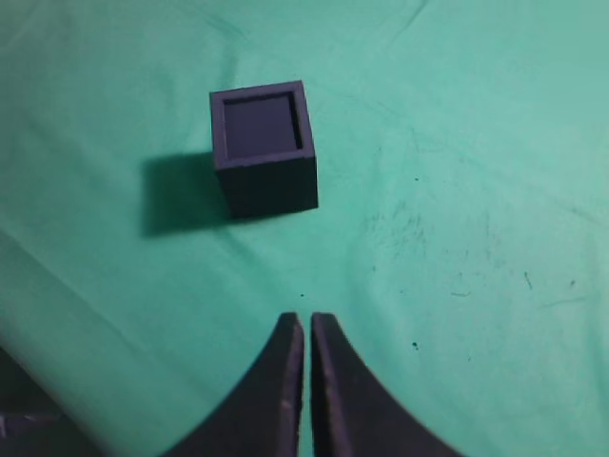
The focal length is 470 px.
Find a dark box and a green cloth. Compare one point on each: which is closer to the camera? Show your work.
Dark box: pixel (264, 147), depth ≈ 37.6 cm
Green cloth: pixel (457, 143), depth ≈ 45.9 cm
Compare the depths: 37.6 < 45.9
Closer: dark box
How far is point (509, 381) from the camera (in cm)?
35.4
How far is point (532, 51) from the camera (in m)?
0.509
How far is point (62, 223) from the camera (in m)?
0.438
